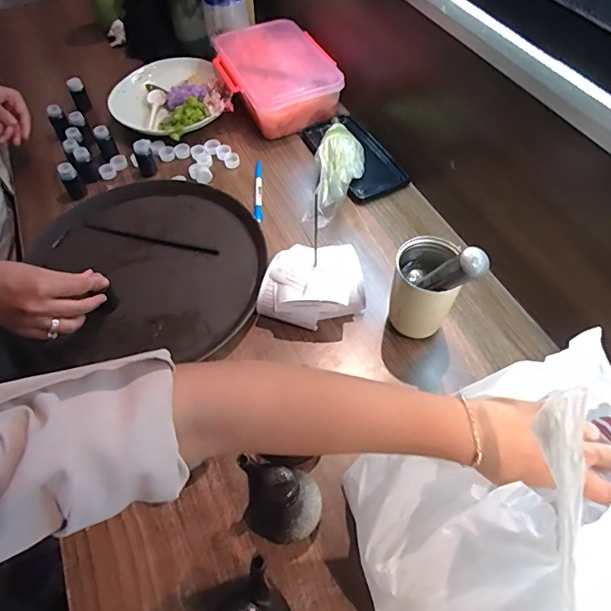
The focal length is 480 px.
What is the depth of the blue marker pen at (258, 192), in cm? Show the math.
Edges: (257, 161), (258, 224)
True size across the view ≈ 9.9 cm
Size in the image = √((258 − 257)² + (224 − 161)²) = 63 px
Depth = focal length × true size ÷ size in the image = 480 × 9.9 ÷ 63 = 75.4 cm
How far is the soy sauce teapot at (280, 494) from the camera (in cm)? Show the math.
Edges: (280, 456), (280, 545)
True size across the view ≈ 8.3 cm
Size in the image = 545 − 456 = 89 px
Depth = focal length × true size ÷ size in the image = 480 × 8.3 ÷ 89 = 44.8 cm
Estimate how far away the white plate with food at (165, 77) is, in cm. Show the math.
Edges: (107, 101), (223, 102)
True size across the view ≈ 21.3 cm
Size in the image = √((223 − 107)² + (102 − 101)²) = 116 px
Depth = focal length × true size ÷ size in the image = 480 × 21.3 ÷ 116 = 88.1 cm
